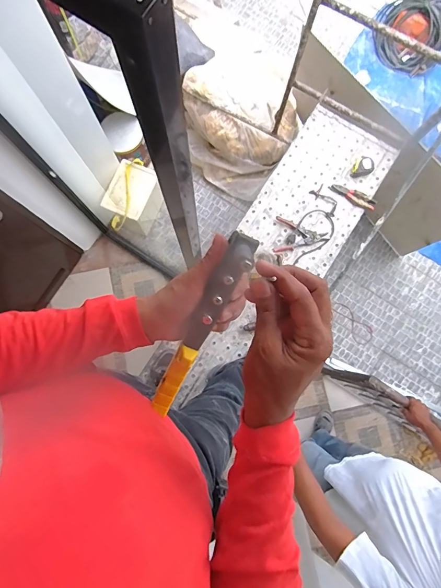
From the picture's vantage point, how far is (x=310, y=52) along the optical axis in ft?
5.69

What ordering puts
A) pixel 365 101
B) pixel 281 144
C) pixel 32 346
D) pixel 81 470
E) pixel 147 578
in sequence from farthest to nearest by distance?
pixel 281 144, pixel 365 101, pixel 32 346, pixel 81 470, pixel 147 578

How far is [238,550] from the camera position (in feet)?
0.96

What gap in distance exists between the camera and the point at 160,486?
29.9 centimetres

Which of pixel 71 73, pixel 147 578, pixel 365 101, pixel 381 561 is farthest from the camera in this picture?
pixel 365 101

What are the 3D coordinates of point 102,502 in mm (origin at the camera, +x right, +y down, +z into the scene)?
(-87, 153, 254)

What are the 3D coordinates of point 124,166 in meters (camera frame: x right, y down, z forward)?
(-0.583, -0.769, 2.087)

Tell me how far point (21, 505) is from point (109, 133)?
232.1cm

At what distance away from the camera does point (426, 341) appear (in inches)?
93.02

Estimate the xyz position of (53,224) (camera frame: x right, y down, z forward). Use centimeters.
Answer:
(-100.2, -41.9, 207.2)

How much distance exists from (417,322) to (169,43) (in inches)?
97.92

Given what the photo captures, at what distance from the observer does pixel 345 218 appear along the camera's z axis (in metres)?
1.48

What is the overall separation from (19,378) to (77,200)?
198.1cm

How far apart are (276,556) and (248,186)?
91.73 inches

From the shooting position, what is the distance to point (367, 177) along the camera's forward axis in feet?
4.86

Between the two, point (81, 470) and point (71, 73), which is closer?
point (81, 470)

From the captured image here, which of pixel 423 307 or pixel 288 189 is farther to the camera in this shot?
pixel 423 307

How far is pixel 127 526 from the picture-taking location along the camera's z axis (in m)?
0.25

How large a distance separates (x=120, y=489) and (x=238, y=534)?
11.0 cm

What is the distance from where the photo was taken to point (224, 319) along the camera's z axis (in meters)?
0.39

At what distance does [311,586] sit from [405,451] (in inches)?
40.55

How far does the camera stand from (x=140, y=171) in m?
2.08

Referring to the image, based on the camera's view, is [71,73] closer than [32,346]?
No
